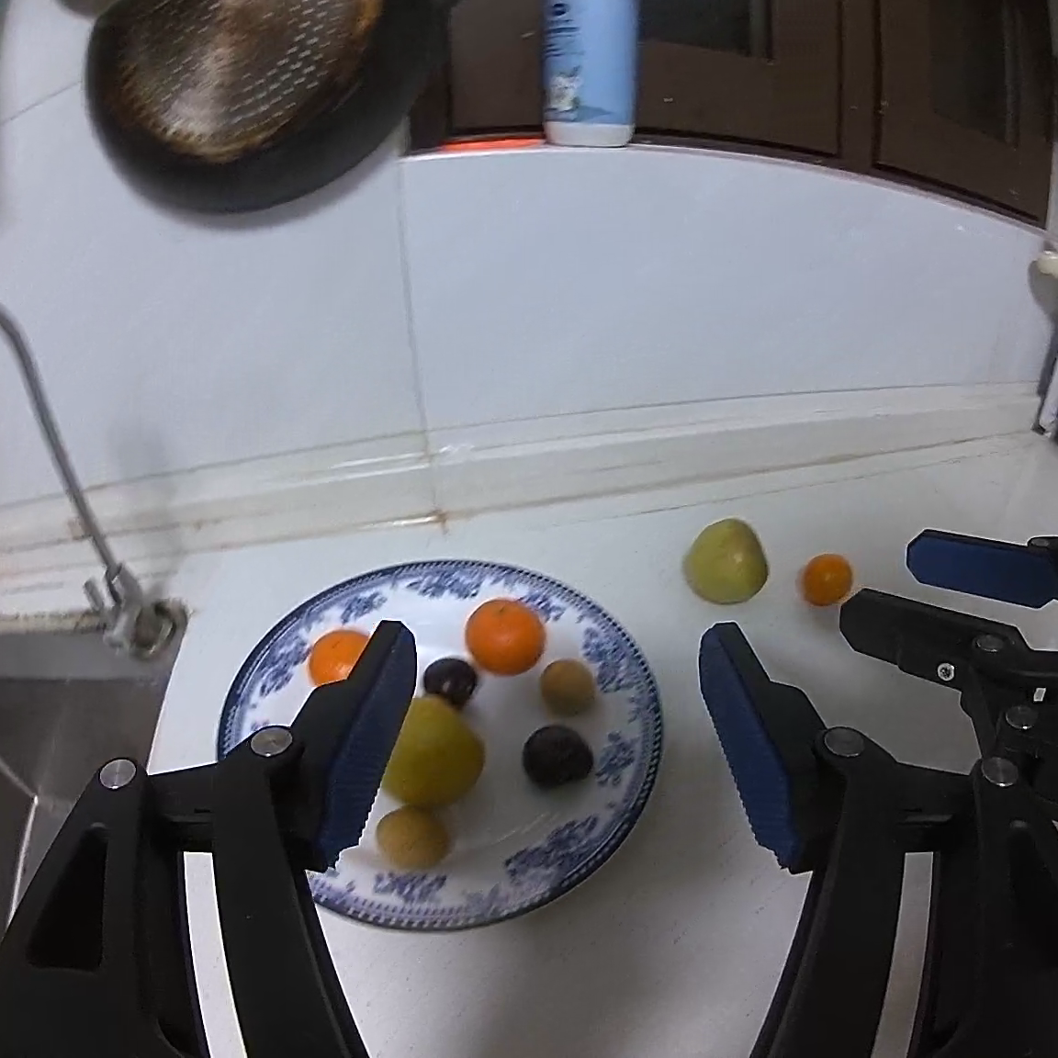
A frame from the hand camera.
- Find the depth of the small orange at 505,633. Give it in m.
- It's roughly 0.271 meters from the lens.
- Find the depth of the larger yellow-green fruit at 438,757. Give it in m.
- It's roughly 0.202 meters from the lens.
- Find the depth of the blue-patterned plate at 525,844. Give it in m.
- It's roughly 0.199 meters from the lens.
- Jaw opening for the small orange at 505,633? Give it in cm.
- The small orange at 505,633: about 4.0 centimeters.
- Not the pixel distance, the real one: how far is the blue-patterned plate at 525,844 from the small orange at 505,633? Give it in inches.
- They're about 4.1 inches apart.
